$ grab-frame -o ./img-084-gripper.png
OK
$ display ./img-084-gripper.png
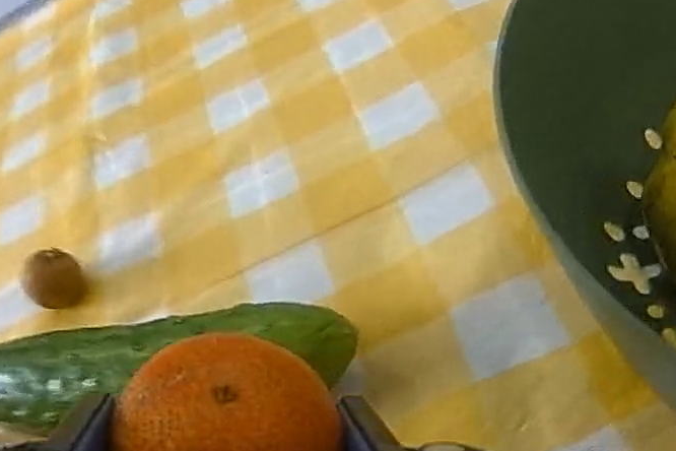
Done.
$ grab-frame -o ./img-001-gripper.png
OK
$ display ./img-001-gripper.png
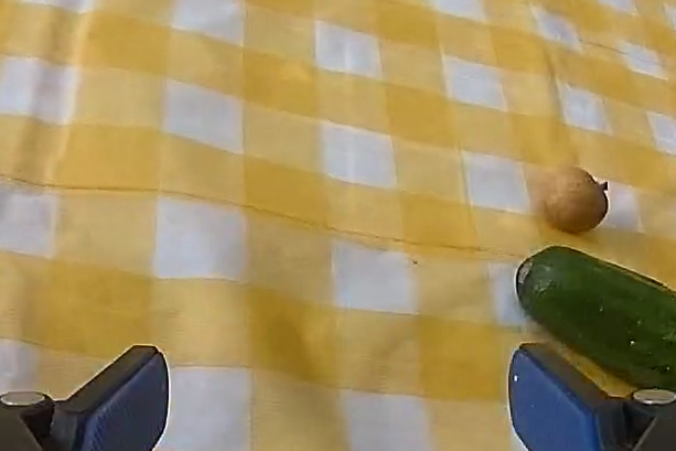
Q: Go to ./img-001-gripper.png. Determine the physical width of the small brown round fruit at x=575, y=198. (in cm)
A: 3.2 cm
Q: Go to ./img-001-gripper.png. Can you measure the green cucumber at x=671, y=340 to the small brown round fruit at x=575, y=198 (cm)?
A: 7.3 cm
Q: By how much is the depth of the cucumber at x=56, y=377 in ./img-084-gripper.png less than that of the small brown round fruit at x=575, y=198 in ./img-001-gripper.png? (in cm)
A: 8.1 cm
